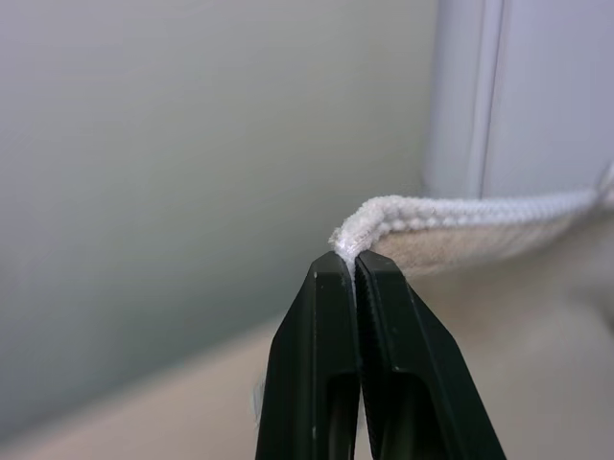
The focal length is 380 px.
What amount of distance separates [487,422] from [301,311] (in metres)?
0.035

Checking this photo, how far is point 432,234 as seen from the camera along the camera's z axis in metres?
0.112

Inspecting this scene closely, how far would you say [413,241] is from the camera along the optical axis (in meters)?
0.110

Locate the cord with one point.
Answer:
(452,212)

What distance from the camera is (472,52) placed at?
2.542ft

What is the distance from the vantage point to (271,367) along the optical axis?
65mm

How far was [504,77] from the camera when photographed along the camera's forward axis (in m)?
0.760

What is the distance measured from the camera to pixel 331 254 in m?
0.094

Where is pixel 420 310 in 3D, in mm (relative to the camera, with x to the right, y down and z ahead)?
(21, 15, 72)

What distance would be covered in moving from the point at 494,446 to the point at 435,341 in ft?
0.057

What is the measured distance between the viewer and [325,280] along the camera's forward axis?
0.251ft

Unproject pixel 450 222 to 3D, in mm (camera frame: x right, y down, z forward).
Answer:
(43, -3, 114)

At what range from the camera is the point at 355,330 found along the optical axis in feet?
0.216

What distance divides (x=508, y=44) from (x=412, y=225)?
0.812m
